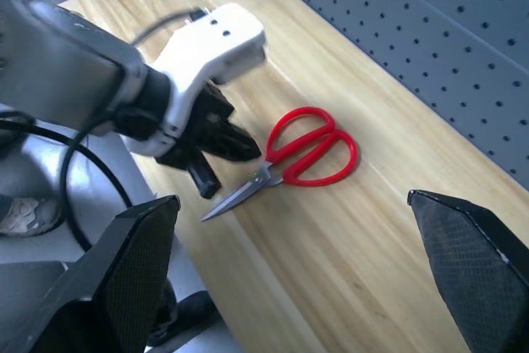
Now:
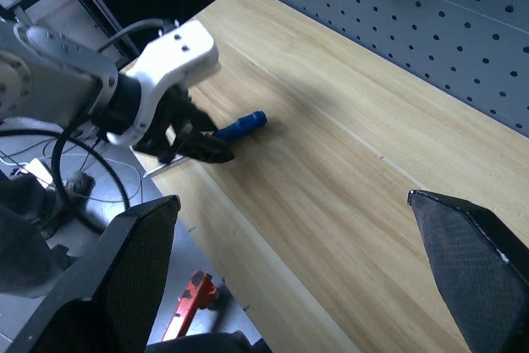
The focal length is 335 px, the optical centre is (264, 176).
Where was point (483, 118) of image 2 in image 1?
[409, 95]
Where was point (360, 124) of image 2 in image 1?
[305, 82]
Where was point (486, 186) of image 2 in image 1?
[398, 149]
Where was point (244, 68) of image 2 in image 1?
hidden
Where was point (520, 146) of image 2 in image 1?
[432, 122]
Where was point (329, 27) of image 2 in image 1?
out of view
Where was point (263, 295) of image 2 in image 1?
[190, 214]
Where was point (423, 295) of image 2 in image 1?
[329, 228]
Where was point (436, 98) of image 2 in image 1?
[374, 72]
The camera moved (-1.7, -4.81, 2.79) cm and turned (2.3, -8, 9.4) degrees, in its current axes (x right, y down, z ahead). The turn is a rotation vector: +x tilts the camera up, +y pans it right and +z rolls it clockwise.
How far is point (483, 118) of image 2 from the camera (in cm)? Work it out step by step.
Same point in image 1: (409, 95)
Lens distortion: small
Without the rotation = (409, 95) rotated by (-2.3, 8, -9.4) degrees = (451, 76)
Parallax in y = 76 - 118 = -42 px
Pixels from centre = 76 - 176 = -100 px
Depth = (focal length · move down - pixels from centre · move ahead) / parallax = (335 · (-4.81) - (-100) · 2.79) / (-42) = (-1611.35 - (-279)) / (-42) = -1332.35 / (-42) = 31.7 cm
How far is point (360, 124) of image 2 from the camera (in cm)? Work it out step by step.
Same point in image 1: (305, 82)
Lens distortion: small
Without the rotation = (305, 82) rotated by (-2.3, 8, -9.4) degrees = (337, 85)
Parallax in y = 85 - 124 = -39 px
Pixels from centre = 85 - 176 = -91 px
Depth = (focal length · move down - pixels from centre · move ahead) / parallax = (335 · (-4.81) - (-91) · 2.79) / (-39) = (-1611.35 - (-253.89)) / (-39) = -1357.46 / (-39) = 34.8 cm
